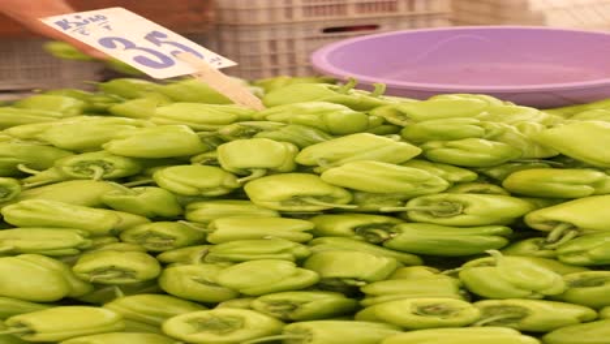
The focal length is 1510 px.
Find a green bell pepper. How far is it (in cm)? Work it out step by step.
Location: (465, 209)
Edge pixels: (382, 209), (533, 209)
Size in pixels = 533 - 382 = 151 px
Actual size: about 11.5 cm
Depth = focal length * actual size / size in pixels = 1510 * 11.5 / 151 = 115.0 cm
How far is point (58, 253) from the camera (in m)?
1.149
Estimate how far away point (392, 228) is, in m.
1.154
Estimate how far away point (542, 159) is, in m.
1.205
